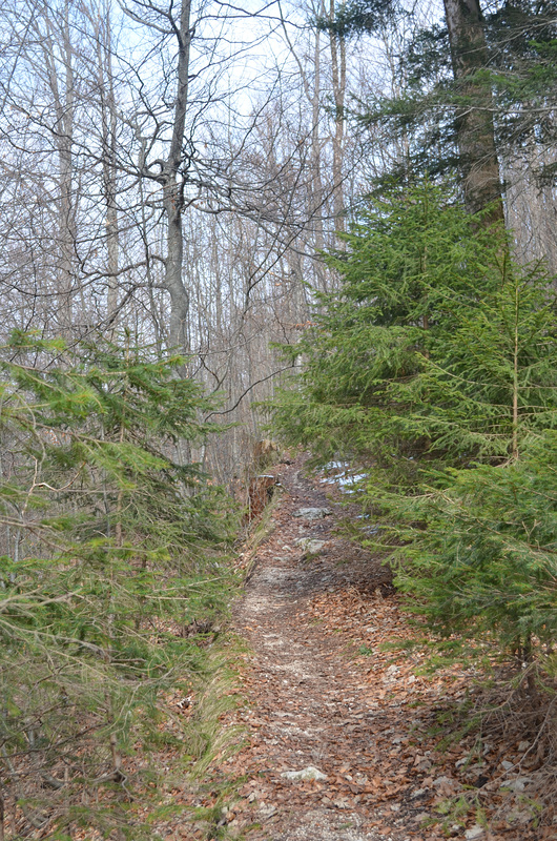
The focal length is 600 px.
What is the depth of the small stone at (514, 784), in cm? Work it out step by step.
Edges: (500, 786), (530, 783)
Actual span ≈ 17.5 cm
Span in pixels = sqrt((530 - 500)^2 + (786 - 783)^2) = 30 px
Depth = focal length * actual span / span in pixels = 600 * 17.5 / 30 = 350.0 cm
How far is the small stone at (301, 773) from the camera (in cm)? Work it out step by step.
Edges: (280, 774), (326, 774)
Actual span ≈ 33.9 cm
Span in pixels = 326 - 280 = 46 px
Depth = focal length * actual span / span in pixels = 600 * 33.9 / 46 = 442.2 cm
